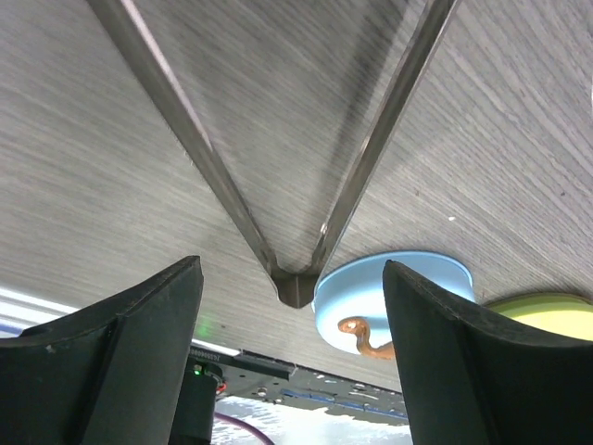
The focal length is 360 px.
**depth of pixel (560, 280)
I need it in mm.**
That's 247 millimetres.

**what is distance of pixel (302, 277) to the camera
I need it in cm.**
About 23.3 centimetres from the camera.

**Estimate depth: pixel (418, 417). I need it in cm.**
Roughly 10.7 centimetres from the viewpoint.

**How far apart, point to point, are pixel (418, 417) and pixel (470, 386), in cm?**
approx 3.9 centimetres

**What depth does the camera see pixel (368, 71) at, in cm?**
It's roughly 13.3 centimetres from the lens.

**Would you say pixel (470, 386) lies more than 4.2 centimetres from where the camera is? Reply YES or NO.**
YES

